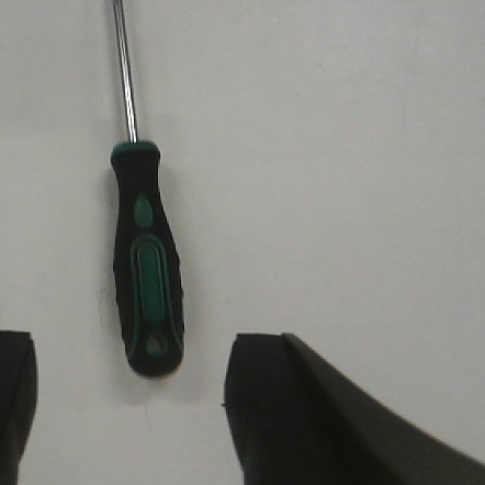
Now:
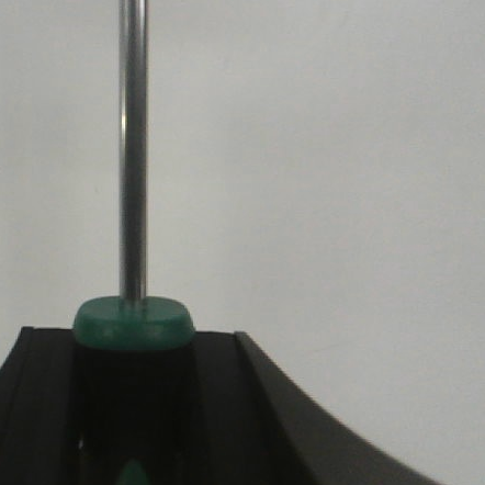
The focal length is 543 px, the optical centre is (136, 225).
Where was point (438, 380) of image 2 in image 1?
[367, 226]
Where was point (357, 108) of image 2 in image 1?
[281, 53]
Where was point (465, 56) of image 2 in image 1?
[349, 14]
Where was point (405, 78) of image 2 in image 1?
[311, 32]
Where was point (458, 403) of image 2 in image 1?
[385, 242]
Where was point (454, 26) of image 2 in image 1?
out of view
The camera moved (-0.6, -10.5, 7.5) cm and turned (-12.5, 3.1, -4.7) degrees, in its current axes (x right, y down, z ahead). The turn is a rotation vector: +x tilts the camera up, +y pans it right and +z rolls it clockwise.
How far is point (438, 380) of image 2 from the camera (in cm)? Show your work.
Match in image 1: (367, 226)
Lens distortion: small
Without the rotation = (367, 226) rotated by (12.5, -3.1, 4.7) degrees = (341, 125)
Shift in y = 125 - 380 = -255 px
Pixels from centre = 125 - 225 = -100 px
Depth = (focal length · move down - pixels from centre · move ahead) / shift = (543 · (-10.5) - (-100) · 7.5) / (-255) = (-5701.5 - (-750)) / (-255) = -4951.5 / (-255) = 19.4 cm
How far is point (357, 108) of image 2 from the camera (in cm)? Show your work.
Match in image 1: (281, 53)
Lens distortion: small
Without the rotation = (281, 53) rotated by (12.5, -3.1, 4.7) degrees = (282, -73)
Shift in y = -73 - 108 = -181 px
Pixels from centre = -73 - 225 = -298 px
Depth = (focal length · move down - pixels from centre · move ahead) / shift = (543 · (-10.5) - (-298) · 7.5) / (-181) = (-5701.5 - (-2235)) / (-181) = -3466.5 / (-181) = 19.2 cm
